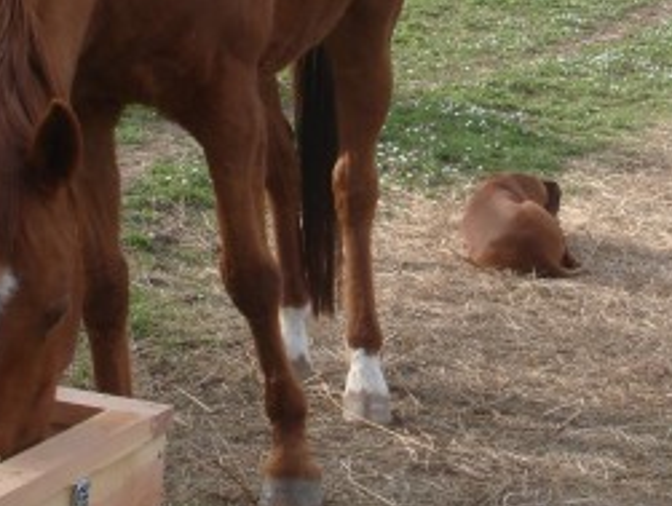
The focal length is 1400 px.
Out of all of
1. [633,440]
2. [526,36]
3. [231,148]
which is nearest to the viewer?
[231,148]

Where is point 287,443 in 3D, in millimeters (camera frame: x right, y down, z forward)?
(-141, 554, 4153)

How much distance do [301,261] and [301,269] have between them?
31 mm

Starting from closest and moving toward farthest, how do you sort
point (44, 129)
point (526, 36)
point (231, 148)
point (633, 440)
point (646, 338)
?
point (44, 129), point (231, 148), point (633, 440), point (646, 338), point (526, 36)

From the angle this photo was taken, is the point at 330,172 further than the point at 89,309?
Yes

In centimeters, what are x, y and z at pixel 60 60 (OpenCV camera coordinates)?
(-60, -42, 307)

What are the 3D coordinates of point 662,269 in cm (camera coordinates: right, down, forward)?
(153, 7, 657)

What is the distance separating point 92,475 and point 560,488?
1.74m

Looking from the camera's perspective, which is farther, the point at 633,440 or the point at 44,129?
the point at 633,440

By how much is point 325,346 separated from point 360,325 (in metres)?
0.61

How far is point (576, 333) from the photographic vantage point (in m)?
5.71

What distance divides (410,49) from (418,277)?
6.56 m

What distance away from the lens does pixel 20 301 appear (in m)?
2.72

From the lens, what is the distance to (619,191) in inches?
317

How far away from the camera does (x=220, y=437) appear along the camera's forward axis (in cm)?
461

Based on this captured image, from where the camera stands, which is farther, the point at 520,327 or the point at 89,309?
the point at 520,327

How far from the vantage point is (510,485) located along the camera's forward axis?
4.33m

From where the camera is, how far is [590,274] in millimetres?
6466

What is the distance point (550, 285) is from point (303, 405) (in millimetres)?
2357

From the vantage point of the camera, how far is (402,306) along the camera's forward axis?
5.99 m

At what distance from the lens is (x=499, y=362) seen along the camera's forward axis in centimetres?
539

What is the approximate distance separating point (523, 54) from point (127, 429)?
986 centimetres

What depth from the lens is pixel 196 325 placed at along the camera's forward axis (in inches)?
220
